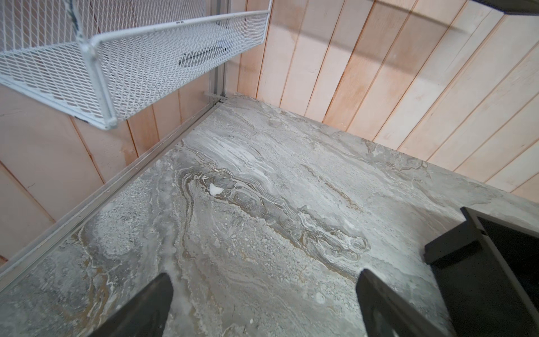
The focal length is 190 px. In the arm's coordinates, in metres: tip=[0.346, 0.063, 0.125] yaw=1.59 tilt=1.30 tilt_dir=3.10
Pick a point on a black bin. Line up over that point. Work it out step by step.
Black bin: at (481, 259)
Where the gripper would land: (238, 332)
Gap right in the image ≈ 0.247 m
Gap up in the image ≈ 0.052 m
Image right, in the arm's axes = (cos(yaw), sin(yaw)) = (cos(1.59), sin(1.59)) = (-0.019, 1.000)
Image up, in the arm's axes = (-sin(yaw), cos(yaw)) = (-1.000, -0.019)
Move = gap right × image right + gap up × image up = 0.247 × (-0.019, 1.000) + 0.052 × (-1.000, -0.019) = (-0.057, 0.246) m
New position = tip + move = (0.346, 0.063) + (-0.057, 0.246) = (0.289, 0.309) m
Distance to move = √((-0.057)² + 0.246²) = 0.253 m
Lined up before the move (within 0.02 m)? 0.253 ≥ 0.02, so no
